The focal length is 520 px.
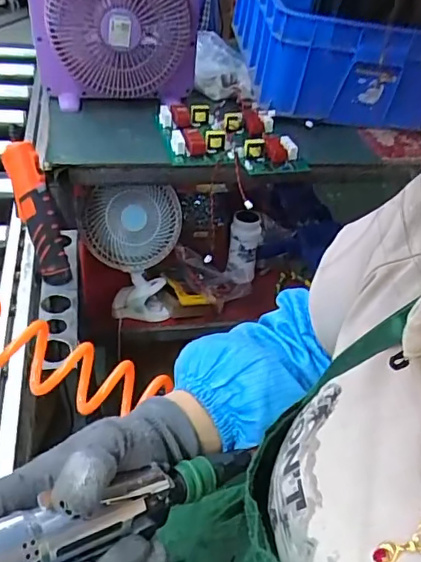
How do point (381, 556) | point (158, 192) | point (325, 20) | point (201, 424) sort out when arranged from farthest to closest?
point (158, 192) > point (325, 20) > point (201, 424) > point (381, 556)

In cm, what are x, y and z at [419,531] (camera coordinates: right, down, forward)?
(9.0, 10.8, 21.3)

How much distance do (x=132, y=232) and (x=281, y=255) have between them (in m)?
0.461

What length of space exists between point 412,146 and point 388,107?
0.101 meters

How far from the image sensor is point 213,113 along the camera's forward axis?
1.053 meters

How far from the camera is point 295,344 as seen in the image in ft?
1.314

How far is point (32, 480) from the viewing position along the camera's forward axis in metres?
0.283

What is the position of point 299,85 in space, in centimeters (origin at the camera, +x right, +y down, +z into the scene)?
(17.7, -38.3, 105.4)

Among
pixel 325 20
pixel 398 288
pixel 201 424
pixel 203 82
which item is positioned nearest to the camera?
pixel 398 288

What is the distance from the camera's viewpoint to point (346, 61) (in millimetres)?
1039

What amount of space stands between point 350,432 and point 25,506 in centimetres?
18.0

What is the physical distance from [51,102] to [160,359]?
59.2cm

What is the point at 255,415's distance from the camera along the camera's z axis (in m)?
0.358

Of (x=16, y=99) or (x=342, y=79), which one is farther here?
(x=16, y=99)

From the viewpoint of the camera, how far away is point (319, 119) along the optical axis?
1.104 metres

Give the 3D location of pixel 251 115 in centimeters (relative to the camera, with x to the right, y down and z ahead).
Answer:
(8.1, -32.6, 105.7)

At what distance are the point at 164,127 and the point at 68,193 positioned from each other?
0.737ft

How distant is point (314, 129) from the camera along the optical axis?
108.8 cm

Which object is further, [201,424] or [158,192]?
[158,192]

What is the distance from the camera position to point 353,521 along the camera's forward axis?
0.236 metres

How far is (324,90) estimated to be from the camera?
106.9 cm

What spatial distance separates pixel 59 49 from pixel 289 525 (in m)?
0.973

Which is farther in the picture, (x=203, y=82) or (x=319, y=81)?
(x=203, y=82)
